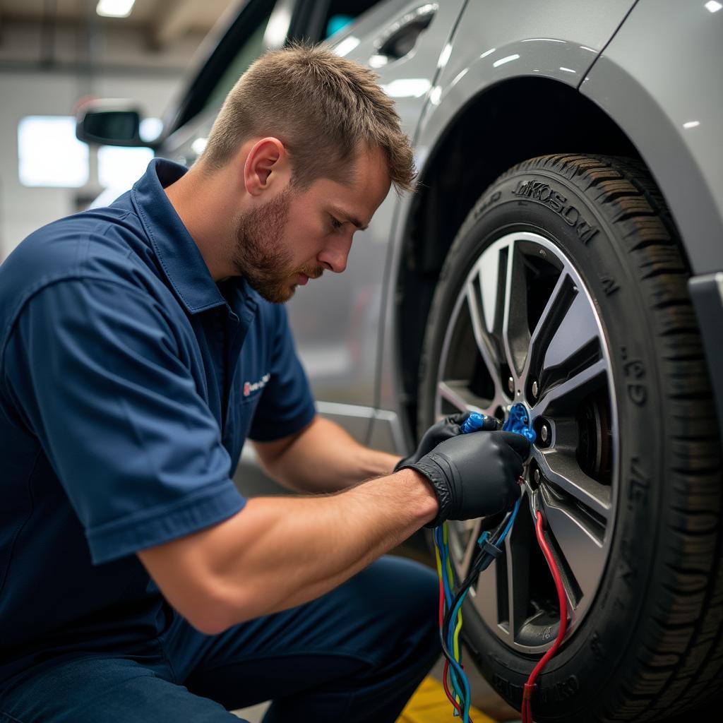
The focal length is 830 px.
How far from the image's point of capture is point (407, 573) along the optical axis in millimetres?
1630

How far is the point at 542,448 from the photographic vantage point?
1.16 metres

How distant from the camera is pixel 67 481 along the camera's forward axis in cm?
100

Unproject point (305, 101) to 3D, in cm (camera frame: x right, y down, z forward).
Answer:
(-8, -38, 123)

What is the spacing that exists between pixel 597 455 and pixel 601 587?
17cm

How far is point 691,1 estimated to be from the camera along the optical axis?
2.97 ft

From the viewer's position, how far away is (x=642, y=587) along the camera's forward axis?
95cm

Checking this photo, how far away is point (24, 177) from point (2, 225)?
31.9 inches

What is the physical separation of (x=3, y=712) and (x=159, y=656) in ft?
0.80

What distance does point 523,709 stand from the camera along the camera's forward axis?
1.16 meters

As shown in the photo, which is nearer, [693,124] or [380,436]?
[693,124]

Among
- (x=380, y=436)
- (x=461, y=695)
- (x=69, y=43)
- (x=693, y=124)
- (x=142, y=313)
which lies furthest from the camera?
(x=69, y=43)

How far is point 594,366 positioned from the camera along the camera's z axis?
3.35 feet

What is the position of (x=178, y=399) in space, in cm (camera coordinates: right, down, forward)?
(-23, 5, 104)

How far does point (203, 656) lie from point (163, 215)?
2.54 feet

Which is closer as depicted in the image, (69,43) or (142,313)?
(142,313)

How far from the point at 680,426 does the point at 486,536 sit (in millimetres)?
426

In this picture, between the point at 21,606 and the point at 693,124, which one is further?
the point at 21,606

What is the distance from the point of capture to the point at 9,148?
12.6m

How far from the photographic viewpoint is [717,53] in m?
0.87

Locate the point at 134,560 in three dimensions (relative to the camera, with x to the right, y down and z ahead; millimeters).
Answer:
(-336, 294, 1232)

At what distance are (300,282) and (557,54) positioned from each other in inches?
20.5

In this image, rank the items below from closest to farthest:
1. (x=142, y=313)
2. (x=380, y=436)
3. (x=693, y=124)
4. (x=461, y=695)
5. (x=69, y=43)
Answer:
(x=693, y=124) < (x=142, y=313) < (x=461, y=695) < (x=380, y=436) < (x=69, y=43)
